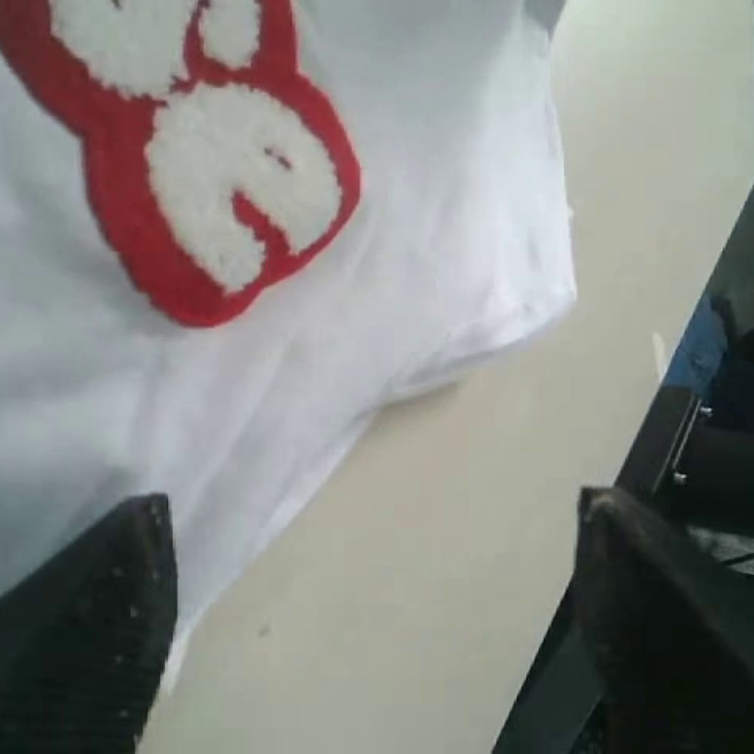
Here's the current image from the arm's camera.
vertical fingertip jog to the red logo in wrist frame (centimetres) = 4.7 up
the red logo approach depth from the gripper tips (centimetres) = 8.9
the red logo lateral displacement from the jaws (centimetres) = 3.7 to the left
